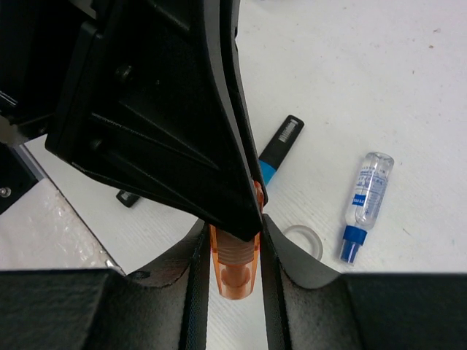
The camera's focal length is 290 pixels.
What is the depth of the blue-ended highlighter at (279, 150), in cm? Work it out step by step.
Real size ≈ 2.6 cm
Edges: (268, 143), (286, 154)
Apparent size = √((286 − 268)² + (154 − 143)²) = 21 px
Depth = focal length × real size / apparent size = 290 × 2.6 / 21 = 35.9 cm
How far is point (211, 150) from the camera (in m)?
0.104
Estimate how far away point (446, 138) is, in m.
0.354
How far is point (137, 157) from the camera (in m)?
0.104
